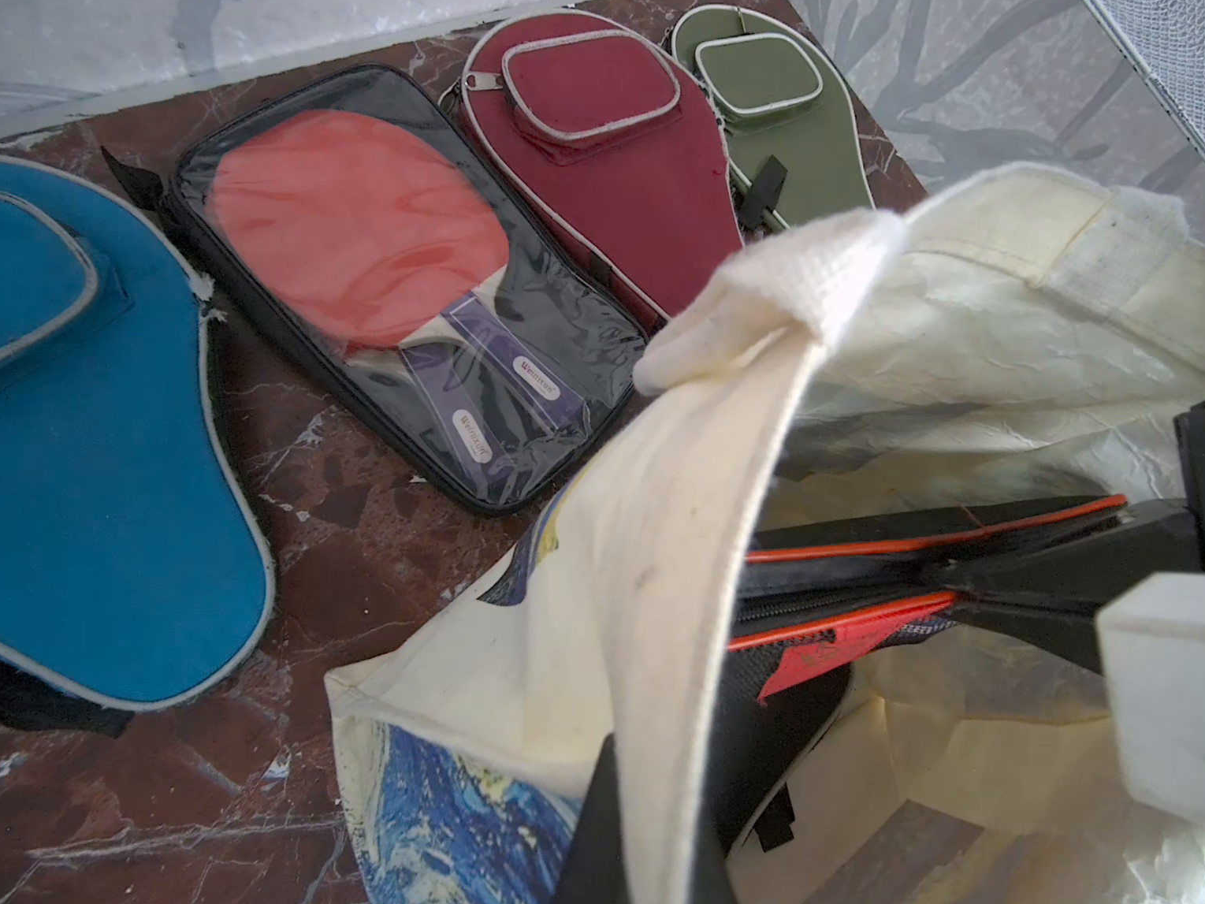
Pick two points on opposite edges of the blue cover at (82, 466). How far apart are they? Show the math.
True size: about 24.3 cm
Edge pixels: (82, 181), (82, 695)
Apparent size = 695 - 181 = 514 px
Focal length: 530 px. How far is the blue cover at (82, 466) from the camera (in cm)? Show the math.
Depth = focal length * true size / apparent size = 530 * 24.3 / 514 = 25.1 cm
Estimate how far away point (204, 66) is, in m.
0.360
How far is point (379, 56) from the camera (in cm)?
39.5
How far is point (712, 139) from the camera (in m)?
0.434
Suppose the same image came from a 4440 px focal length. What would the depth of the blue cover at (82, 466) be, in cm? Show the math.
Depth = focal length * true size / apparent size = 4440 * 24.3 / 514 = 209.9 cm
